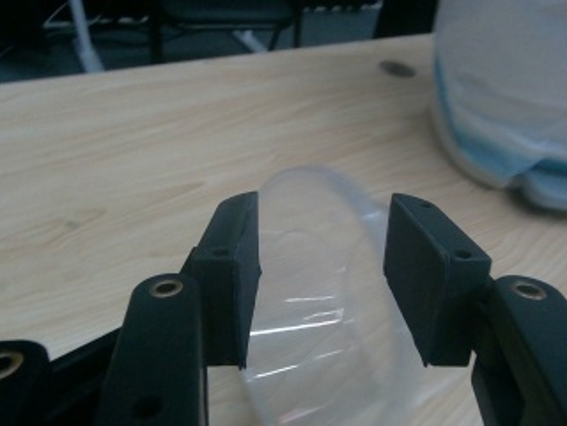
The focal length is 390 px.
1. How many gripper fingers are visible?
There are two gripper fingers.
2. Estimate how far from the lens the bag-wrapped bin near (x=551, y=98) is. A rough figure will do. Write numbers in words.
Twenty-six centimetres.
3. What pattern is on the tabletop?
Woodgrain
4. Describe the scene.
A black gripper is held over a light wooden table, with a clear, shiny plastic object between its jaws. A whitish object with a blue band stands at the upper right. Dark furniture legs and a dark floor are visible beyond the table.
5. Of pixel (x=156, y=34) and the spot near (x=316, y=293), which is a longer way from the camera?
Pixel (x=156, y=34).
6. Please tell me the depth of pixel (x=319, y=29) as seen from the camera. A rough figure will do. Write numbers in words.
Two hundred twenty centimetres.
